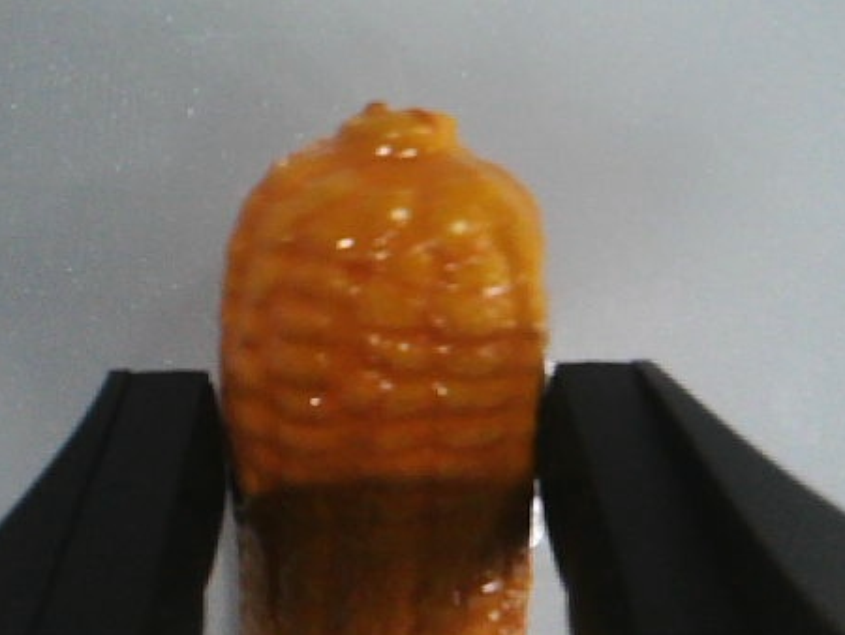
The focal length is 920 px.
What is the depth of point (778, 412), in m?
0.15
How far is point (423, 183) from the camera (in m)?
0.10
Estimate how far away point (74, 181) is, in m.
0.14
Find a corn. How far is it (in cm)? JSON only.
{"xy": [385, 312], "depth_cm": 10.1}
